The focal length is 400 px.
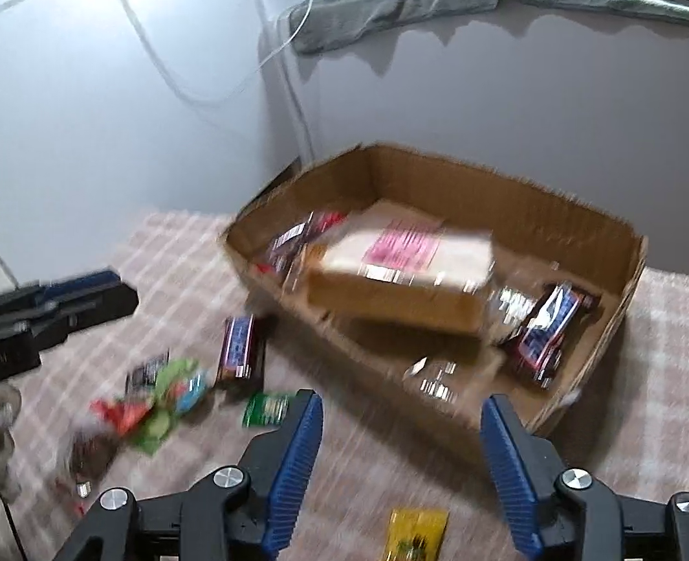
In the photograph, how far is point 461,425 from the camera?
0.146 meters

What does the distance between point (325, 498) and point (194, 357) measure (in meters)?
0.160

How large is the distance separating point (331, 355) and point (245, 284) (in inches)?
3.97

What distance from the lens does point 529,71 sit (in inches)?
20.85

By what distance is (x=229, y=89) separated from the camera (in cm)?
65.2

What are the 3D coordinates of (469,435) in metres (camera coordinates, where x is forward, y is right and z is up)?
(0.146, 0.049, -0.062)

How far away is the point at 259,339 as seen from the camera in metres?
0.280

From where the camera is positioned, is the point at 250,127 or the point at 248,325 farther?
the point at 250,127

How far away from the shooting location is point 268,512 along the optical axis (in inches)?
2.66

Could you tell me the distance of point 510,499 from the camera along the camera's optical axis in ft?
0.242

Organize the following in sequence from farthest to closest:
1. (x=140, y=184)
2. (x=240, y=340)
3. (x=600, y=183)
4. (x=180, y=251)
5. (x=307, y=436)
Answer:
(x=600, y=183) → (x=140, y=184) → (x=180, y=251) → (x=240, y=340) → (x=307, y=436)

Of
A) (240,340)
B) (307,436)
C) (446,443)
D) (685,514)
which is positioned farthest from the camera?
(240,340)

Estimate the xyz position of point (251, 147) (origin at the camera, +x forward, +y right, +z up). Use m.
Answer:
(0.738, -0.185, 0.259)

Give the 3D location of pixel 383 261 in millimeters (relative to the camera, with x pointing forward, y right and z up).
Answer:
(227, 22, 11)

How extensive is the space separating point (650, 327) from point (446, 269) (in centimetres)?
15.0

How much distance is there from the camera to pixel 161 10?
1.562 feet

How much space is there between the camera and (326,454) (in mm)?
212

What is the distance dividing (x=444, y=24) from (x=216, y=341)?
1.919ft

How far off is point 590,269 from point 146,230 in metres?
0.509

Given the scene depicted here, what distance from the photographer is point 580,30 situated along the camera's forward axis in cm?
44.1

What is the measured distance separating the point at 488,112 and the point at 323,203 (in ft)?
1.420

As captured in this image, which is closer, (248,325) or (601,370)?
(601,370)

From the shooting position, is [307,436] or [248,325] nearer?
[307,436]
